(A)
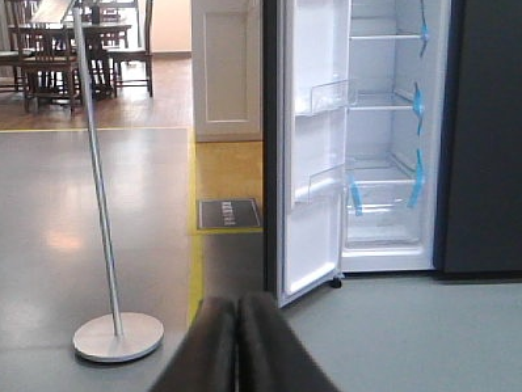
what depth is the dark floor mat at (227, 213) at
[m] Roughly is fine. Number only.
3.1
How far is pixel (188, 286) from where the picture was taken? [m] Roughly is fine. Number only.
2.3
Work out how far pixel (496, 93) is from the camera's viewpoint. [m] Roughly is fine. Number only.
2.2
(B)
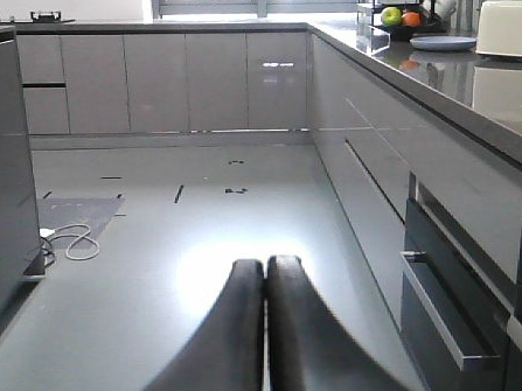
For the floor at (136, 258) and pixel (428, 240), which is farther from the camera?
floor at (136, 258)
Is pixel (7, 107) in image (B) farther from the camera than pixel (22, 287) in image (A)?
No.
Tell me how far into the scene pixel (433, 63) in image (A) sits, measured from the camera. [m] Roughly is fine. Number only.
2.2
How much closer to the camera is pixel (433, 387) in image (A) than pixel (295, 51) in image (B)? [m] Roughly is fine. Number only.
2.0
